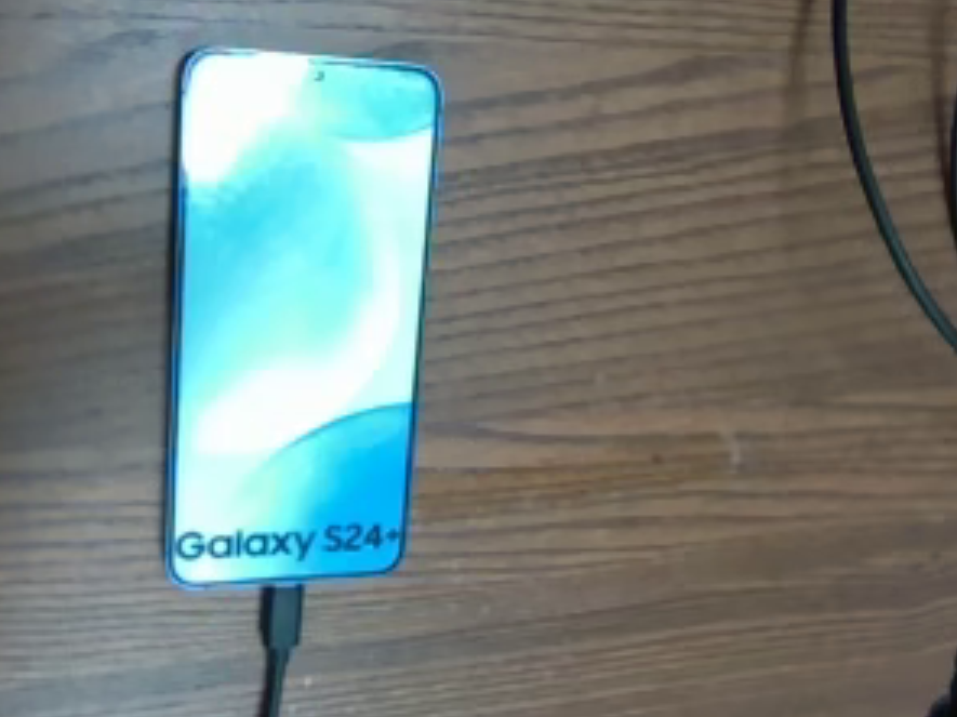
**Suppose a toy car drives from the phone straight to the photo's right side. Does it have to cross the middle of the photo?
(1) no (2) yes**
(2)

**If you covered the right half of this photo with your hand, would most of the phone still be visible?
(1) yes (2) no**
(1)

